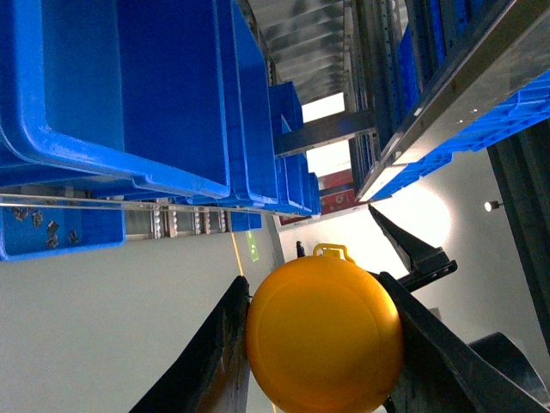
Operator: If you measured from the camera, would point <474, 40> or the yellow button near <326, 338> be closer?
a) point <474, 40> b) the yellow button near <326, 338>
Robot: b
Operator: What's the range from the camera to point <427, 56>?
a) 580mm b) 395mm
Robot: a
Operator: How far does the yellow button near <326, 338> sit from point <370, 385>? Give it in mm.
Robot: 14mm
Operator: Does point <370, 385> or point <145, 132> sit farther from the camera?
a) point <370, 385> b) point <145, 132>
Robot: b
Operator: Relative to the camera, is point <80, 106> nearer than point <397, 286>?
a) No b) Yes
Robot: a
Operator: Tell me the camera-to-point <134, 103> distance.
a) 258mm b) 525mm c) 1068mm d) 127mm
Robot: b
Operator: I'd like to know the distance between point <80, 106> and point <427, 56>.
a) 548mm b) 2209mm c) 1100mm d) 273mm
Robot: a
